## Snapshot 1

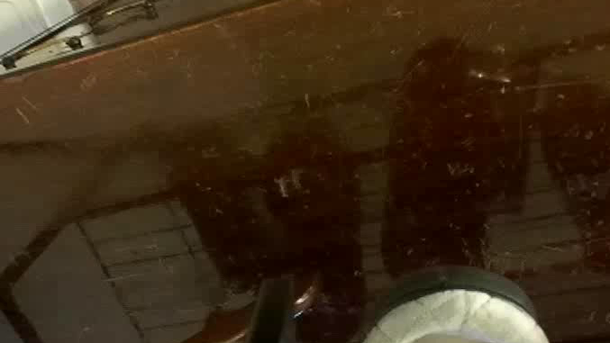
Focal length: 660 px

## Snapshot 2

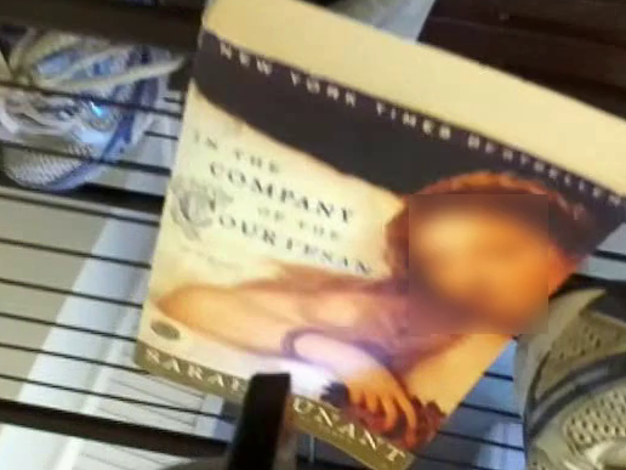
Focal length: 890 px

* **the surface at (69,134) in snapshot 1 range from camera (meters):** 0.477
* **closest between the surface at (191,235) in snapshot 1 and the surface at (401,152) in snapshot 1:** surface at (401,152) in snapshot 1
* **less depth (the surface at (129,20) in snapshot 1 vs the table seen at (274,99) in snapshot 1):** table seen at (274,99) in snapshot 1
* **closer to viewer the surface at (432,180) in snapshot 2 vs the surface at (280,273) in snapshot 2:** surface at (432,180) in snapshot 2
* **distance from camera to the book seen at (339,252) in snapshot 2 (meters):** 0.294
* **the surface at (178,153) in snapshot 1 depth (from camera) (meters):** 0.469
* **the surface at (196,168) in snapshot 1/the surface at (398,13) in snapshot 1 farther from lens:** surface at (196,168) in snapshot 1
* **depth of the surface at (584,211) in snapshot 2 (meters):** 0.256
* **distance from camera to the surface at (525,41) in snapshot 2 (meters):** 0.630
